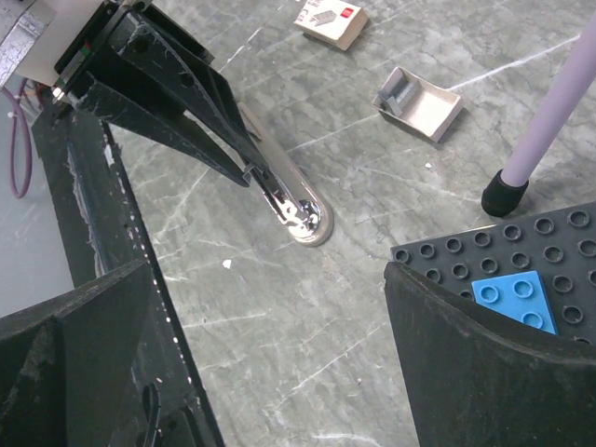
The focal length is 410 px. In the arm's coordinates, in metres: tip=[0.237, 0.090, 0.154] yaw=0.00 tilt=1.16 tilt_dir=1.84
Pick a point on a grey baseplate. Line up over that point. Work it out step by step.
Grey baseplate: pixel (581, 244)
Where the gripper would land: (389, 289)
Error right in the picture ≈ 0.108 m
Error up in the picture ≈ 0.020 m
Picture right, in the arm's axes = (cos(yaw), sin(yaw)) = (cos(0.00), sin(0.00)) = (1.000, 0.000)
Picture up, in the arm's axes = (-sin(yaw), cos(yaw)) = (0.000, 1.000)
Move = error right * picture right + error up * picture up = 0.108 * (1.000, 0.000) + 0.020 * (0.000, 1.000) = (0.108, 0.020) m
New position = tip + move = (0.237, 0.090) + (0.108, 0.020) = (0.345, 0.110) m
Distance to move = sqrt(0.108^2 + 0.020^2) = 0.110 m
Lined up before moving (within 0.02 m)? 0.110 >= 0.02, so no
